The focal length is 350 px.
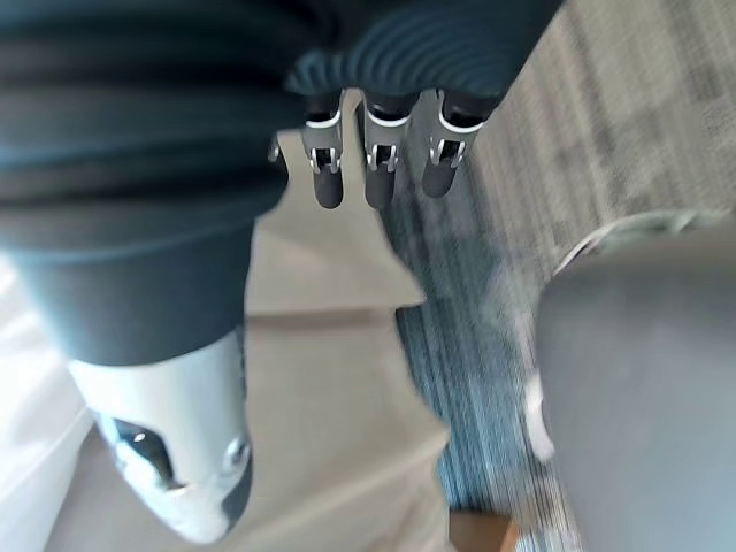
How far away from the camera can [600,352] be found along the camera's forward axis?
0.438 ft

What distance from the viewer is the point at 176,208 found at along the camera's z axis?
0.169 ft

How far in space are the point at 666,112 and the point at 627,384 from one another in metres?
0.51

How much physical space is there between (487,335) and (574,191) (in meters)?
0.26

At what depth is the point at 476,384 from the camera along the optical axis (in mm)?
621

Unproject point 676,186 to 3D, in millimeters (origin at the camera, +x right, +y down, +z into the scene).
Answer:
(423, -136, 457)

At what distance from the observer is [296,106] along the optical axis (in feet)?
0.20

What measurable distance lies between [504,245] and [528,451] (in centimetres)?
34.7

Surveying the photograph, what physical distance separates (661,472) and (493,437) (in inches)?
21.26

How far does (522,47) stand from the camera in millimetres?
75

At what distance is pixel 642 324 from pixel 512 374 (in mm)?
509

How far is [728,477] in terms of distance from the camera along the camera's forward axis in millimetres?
106

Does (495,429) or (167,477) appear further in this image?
(495,429)

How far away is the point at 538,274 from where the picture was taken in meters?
0.55

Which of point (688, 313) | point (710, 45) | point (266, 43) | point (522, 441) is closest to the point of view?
point (266, 43)

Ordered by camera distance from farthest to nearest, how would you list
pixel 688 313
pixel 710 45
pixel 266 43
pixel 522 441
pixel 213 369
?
pixel 522 441, pixel 710 45, pixel 688 313, pixel 213 369, pixel 266 43

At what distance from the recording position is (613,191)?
1.617ft

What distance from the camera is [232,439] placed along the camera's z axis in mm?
79

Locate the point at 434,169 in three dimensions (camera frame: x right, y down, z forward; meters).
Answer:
(0.035, -0.055, 0.160)

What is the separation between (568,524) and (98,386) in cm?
72.0

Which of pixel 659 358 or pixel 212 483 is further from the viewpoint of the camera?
pixel 659 358

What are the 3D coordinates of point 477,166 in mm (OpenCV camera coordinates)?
(201, -207, 584)

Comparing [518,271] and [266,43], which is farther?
[518,271]
